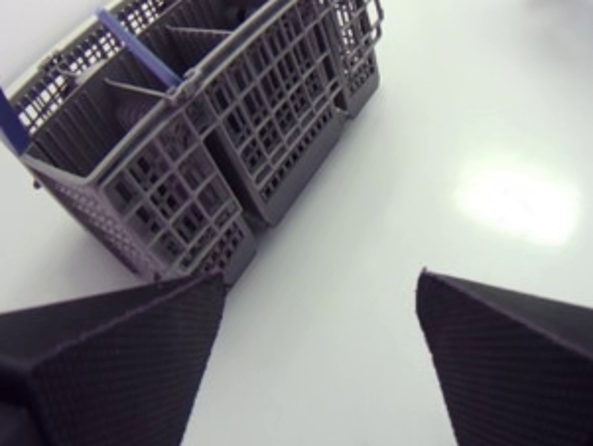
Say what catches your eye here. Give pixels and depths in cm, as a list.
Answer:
- basket (201,85): 18.0 cm

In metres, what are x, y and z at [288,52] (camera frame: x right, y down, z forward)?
(-0.005, -0.088, 0.219)

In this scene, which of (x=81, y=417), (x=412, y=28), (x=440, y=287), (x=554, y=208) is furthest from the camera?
(x=412, y=28)

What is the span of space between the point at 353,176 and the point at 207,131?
115 millimetres

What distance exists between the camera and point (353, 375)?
0.679 feet

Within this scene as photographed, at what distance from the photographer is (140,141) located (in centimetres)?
16.7

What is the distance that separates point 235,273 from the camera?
25.3cm

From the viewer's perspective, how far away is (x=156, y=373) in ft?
0.241

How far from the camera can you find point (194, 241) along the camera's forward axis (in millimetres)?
210

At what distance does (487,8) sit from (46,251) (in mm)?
438

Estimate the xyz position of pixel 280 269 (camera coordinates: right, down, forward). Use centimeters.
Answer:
(-0.9, 2.6, 25.4)

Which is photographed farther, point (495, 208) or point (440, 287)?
point (495, 208)

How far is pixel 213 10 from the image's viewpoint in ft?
0.843

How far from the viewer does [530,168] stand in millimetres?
242

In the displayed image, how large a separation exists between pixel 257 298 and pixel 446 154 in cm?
14.5

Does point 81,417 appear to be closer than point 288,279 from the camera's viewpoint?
Yes

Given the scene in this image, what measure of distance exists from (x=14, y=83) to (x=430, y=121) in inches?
24.40

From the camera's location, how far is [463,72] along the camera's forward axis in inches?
12.08
